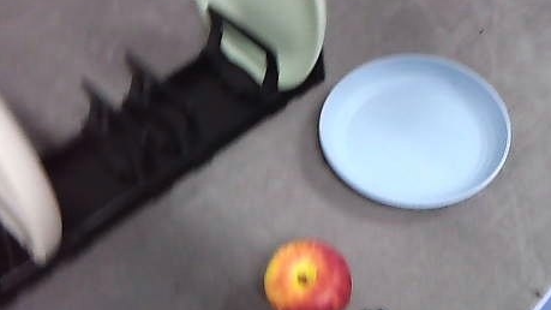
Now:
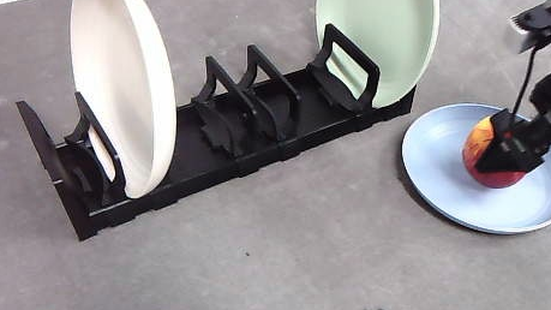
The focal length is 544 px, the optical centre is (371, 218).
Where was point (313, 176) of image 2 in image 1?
[232, 180]
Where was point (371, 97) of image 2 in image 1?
[275, 80]
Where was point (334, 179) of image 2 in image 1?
[255, 179]
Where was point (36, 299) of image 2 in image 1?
out of view
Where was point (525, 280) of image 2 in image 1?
[468, 249]
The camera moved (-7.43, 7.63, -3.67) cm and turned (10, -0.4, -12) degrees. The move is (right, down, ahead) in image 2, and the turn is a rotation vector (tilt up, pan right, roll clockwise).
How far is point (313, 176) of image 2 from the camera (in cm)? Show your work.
In image 1: (232, 180)
Lens distortion: small
With the camera's turn undone = (232, 180) rotated by (-10, 0.4, 12) degrees = (237, 247)
Disparity in x = 237 - 313 = -76 px
Pixels from centre = 237 - 371 = -134 px
Depth = (focal length × move right - pixels from centre × move ahead) / disparity = (544 × (-7.43) - (-134) × (-3.67)) / (-76) = (-4041.92 - 491.78) / (-76) = -4533.7 / (-76) = 59.7 cm
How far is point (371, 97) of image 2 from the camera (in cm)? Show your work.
In image 1: (275, 80)
Lens distortion: small
With the camera's turn undone = (275, 80) rotated by (-10, 0.4, 12) degrees = (302, 161)
Disparity in x = 302 - 371 = -69 px
Pixels from centre = 302 - 371 = -69 px
Depth = (focal length × move right - pixels from centre × move ahead) / disparity = (544 × (-7.43) - (-69) × (-3.67)) / (-69) = (-4041.92 - 253.23) / (-69) = -4295.15 / (-69) = 62.2 cm
